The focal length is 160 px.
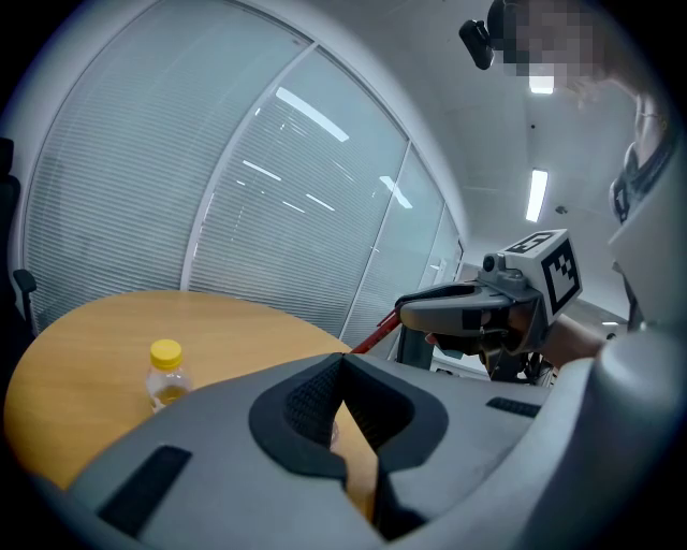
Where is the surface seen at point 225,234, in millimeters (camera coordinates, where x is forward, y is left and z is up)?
(661, 561, 192)

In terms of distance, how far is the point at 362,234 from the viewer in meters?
1.18

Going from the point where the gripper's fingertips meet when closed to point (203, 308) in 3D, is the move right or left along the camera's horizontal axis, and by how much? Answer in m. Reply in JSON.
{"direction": "left", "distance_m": 0.566}

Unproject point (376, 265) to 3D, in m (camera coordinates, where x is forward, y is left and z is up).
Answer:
(1.361, -0.276, 0.078)

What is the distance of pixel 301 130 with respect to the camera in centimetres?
70.3

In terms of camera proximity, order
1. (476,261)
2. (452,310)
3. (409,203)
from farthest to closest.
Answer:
1. (476,261)
2. (409,203)
3. (452,310)

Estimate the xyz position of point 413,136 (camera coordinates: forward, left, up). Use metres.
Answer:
(1.238, -0.689, 1.363)

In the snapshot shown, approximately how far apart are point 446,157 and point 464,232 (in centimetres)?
168.4

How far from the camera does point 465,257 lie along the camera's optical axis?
10.626 ft

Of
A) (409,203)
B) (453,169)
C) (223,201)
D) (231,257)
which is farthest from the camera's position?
(453,169)

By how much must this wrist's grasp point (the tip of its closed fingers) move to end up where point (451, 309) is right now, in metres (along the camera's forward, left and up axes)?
(0.010, -0.082, 0.024)

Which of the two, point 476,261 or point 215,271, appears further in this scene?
point 476,261

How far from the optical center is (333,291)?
1.16 metres

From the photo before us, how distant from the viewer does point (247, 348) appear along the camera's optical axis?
1.432ft

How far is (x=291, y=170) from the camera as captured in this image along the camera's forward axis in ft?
2.48

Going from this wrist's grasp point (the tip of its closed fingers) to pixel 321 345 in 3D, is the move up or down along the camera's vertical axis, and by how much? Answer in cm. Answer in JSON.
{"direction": "down", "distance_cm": 24.0}

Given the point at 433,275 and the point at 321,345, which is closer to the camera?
the point at 321,345

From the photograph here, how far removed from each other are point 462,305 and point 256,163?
935 mm

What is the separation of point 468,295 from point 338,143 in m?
1.12

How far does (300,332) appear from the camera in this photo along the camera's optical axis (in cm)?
68.1

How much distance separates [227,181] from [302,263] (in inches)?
23.32

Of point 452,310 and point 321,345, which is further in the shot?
point 321,345

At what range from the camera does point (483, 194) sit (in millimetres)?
2582

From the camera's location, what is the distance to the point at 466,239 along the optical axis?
2979 mm

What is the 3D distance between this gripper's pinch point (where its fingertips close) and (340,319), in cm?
122.5

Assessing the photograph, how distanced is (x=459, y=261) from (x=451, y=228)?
135.1cm

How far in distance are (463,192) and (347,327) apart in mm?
2972
